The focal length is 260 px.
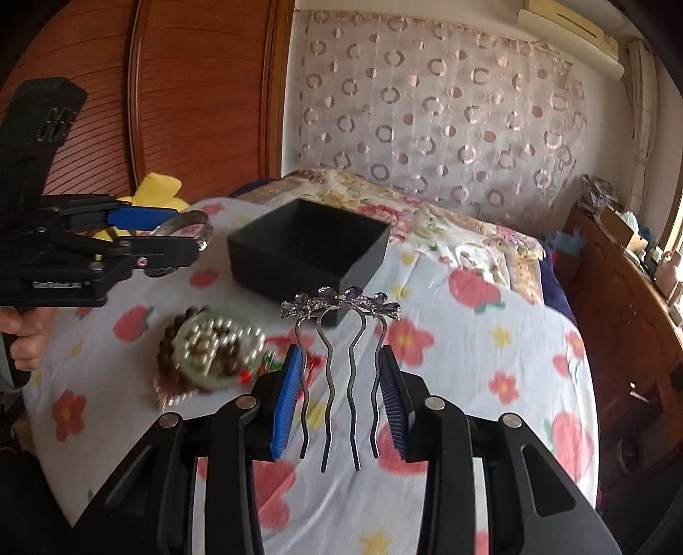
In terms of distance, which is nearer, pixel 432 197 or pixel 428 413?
pixel 428 413

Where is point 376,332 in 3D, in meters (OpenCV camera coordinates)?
(0.034, 0.041, 0.239)

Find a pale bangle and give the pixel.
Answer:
(214, 350)

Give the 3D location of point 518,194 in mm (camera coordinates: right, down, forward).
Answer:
(1334, -698, 1549)

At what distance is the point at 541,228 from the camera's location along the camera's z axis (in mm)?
1585

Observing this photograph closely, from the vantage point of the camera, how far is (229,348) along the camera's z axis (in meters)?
0.19

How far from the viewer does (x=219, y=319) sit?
0.20m

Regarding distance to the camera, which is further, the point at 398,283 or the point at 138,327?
the point at 398,283

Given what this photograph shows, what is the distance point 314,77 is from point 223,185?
1.40 meters

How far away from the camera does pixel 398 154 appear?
70.91 inches

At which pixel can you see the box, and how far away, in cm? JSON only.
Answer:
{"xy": [307, 252], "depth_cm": 31.4}

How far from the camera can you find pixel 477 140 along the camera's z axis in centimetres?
148.6

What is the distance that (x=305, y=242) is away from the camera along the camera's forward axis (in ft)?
1.08

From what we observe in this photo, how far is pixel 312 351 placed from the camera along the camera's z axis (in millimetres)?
216

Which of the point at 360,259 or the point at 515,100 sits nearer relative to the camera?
the point at 360,259

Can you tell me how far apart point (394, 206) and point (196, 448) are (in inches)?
49.42

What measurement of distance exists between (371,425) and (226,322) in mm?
141

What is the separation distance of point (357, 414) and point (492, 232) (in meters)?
1.23

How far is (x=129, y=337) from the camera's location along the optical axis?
19.6 centimetres
